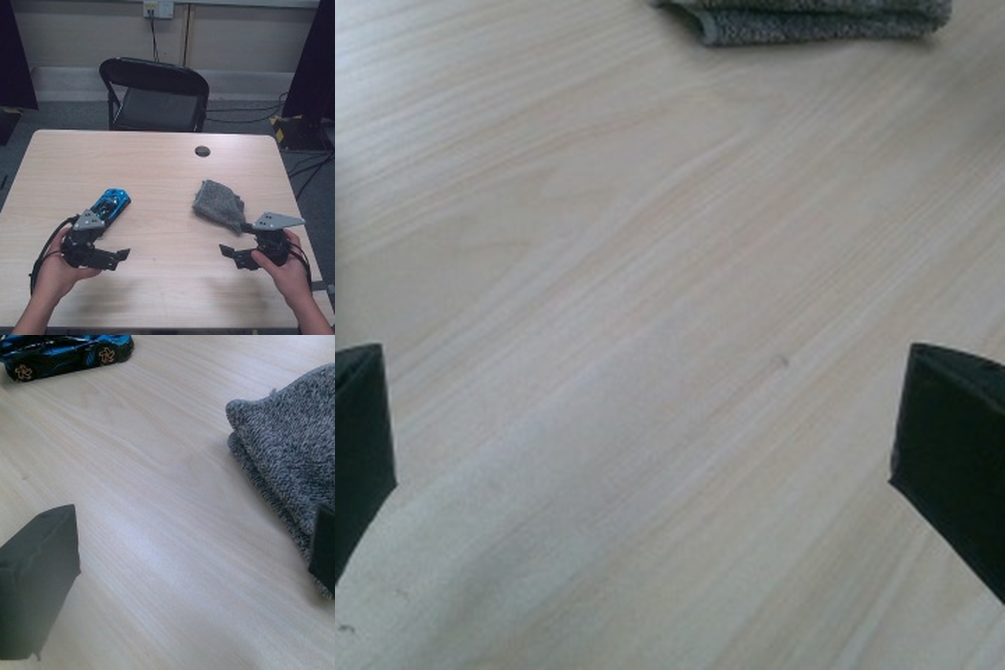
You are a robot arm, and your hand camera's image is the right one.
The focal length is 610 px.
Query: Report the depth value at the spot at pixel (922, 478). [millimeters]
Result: 93
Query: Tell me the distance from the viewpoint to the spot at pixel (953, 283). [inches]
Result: 9.8
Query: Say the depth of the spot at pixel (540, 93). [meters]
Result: 0.248
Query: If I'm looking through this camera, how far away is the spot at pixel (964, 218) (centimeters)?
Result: 27.2
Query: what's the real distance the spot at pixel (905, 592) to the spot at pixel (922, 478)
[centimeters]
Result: 10.6
